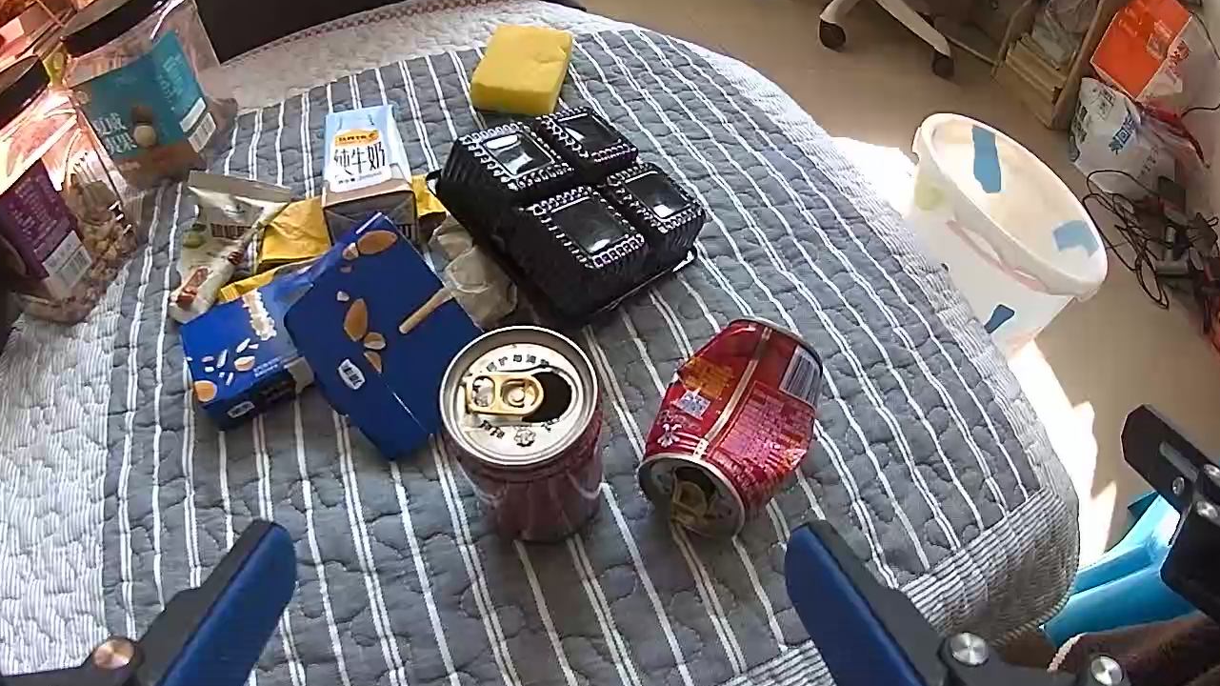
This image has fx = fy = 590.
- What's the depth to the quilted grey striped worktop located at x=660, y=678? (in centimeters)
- 20.0 centimeters.
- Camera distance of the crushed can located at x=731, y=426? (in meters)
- 0.227 meters.
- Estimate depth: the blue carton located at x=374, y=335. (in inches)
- 9.9 inches.
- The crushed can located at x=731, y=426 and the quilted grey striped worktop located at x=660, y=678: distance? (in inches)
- 4.1 inches.
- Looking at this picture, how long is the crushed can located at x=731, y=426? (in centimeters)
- 9.2 centimeters.
